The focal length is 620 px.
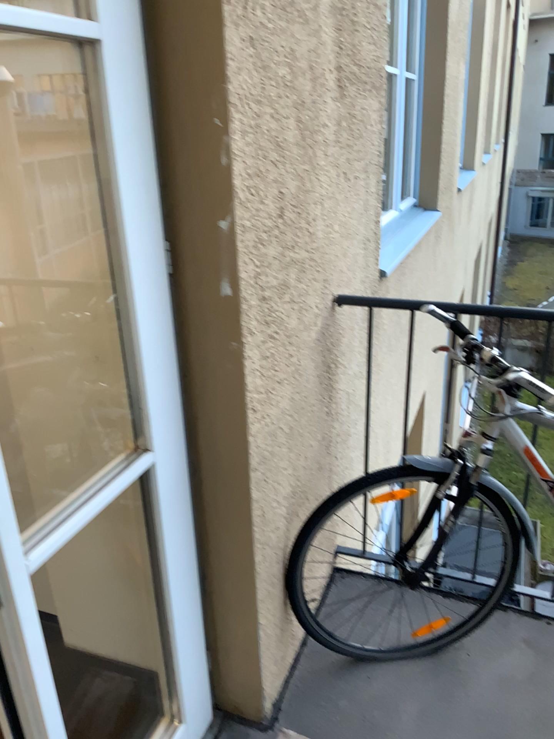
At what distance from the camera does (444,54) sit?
399 cm

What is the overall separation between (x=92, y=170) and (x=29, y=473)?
3.35 ft

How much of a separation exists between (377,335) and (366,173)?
1.06 metres

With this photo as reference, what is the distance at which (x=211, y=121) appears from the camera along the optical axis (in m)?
1.17

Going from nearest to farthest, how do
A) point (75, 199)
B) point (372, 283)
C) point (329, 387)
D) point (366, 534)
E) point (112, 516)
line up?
point (75, 199) → point (112, 516) → point (329, 387) → point (372, 283) → point (366, 534)

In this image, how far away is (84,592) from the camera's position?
6.36ft

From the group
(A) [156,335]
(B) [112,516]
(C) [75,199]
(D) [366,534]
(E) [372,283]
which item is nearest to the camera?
(A) [156,335]

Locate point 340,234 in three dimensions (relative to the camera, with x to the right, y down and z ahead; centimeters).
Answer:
(21, -42, 203)

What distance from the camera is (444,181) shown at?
427cm

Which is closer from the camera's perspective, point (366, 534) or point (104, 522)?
point (104, 522)

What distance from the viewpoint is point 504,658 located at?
186 centimetres

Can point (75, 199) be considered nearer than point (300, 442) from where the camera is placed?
Yes

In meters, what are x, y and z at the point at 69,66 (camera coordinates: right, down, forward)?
(-0.42, -0.59, 1.24)

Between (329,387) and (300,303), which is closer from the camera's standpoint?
(300,303)

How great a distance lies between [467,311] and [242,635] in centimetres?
110

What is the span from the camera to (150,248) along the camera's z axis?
121 cm

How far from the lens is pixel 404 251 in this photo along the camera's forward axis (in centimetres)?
347

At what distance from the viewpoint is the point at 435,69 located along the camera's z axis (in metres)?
3.96

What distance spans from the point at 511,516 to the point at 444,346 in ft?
1.76

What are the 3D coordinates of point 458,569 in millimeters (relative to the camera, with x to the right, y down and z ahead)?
(626, 709, 2104)

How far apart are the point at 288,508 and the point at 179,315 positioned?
2.49 ft

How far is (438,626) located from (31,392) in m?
1.43

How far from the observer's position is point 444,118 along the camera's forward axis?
4145mm
